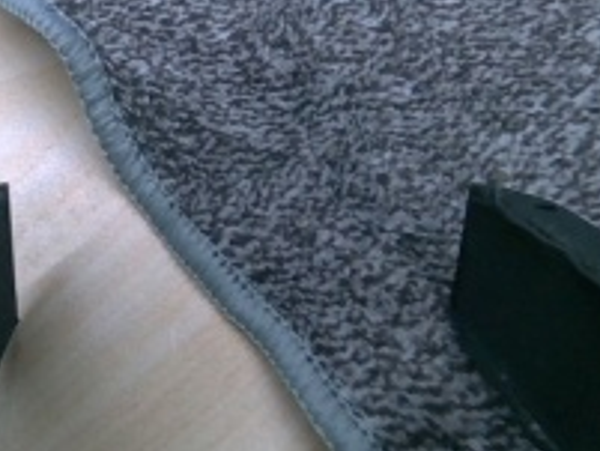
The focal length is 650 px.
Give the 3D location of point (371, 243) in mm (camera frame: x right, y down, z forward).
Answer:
(10, 3, 100)

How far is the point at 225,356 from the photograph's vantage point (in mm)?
104

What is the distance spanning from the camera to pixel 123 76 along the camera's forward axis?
0.335 ft

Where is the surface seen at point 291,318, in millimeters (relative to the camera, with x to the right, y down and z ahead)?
(-2, 13, 93)

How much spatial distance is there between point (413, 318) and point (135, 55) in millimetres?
60

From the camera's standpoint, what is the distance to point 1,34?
119mm

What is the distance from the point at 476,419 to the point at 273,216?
0.125 feet

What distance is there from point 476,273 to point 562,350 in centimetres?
1.6

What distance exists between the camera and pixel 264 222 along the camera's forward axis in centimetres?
9.7

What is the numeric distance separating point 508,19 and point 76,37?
0.241 ft

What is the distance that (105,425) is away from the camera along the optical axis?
0.099 meters

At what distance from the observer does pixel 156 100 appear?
101mm

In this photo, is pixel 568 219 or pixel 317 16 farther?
pixel 317 16

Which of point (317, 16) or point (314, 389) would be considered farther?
point (317, 16)

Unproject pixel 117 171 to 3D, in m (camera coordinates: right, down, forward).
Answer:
(-0.030, -0.009, 0.102)

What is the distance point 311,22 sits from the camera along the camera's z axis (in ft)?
0.370

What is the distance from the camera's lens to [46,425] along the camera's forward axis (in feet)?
0.321

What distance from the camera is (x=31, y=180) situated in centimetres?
11.1

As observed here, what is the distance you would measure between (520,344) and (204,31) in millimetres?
68
